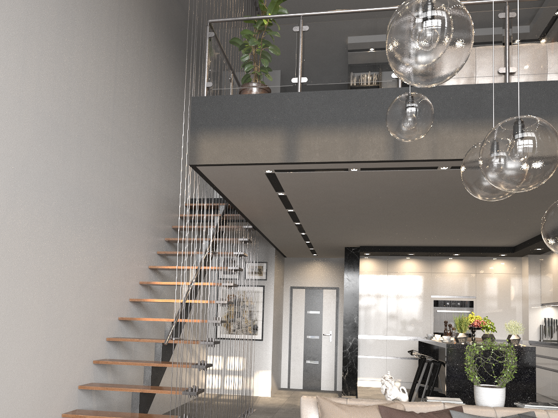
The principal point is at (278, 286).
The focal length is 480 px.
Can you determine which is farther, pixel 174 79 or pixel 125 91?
pixel 174 79

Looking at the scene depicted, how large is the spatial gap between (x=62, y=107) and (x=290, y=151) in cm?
210

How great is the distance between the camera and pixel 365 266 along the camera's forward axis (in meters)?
8.46

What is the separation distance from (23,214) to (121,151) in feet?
6.02

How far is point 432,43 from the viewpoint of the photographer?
124 cm

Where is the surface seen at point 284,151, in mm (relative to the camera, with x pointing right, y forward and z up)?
(47, 3943, 1117)

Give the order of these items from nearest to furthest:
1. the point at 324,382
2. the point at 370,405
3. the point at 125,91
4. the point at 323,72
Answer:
the point at 370,405 → the point at 323,72 → the point at 125,91 → the point at 324,382

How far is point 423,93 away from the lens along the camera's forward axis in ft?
12.5

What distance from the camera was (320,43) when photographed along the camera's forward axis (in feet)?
13.3

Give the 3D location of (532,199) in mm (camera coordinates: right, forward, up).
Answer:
(2568, 4828, 883)

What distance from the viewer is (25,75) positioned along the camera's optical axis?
377 cm

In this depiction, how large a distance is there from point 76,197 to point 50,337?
133 centimetres

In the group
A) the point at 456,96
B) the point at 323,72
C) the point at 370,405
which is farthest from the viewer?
the point at 323,72

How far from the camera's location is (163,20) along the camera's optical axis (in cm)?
639

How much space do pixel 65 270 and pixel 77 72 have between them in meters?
1.87

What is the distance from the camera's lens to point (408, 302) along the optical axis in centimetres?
830

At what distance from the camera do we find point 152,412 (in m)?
6.28

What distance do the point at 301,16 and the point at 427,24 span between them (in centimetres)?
331

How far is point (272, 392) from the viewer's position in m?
8.62

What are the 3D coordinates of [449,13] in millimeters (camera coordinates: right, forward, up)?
(439, 1225, 703)

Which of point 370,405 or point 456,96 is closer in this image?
point 370,405

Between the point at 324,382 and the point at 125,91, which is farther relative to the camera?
the point at 324,382

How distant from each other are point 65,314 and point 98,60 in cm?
259
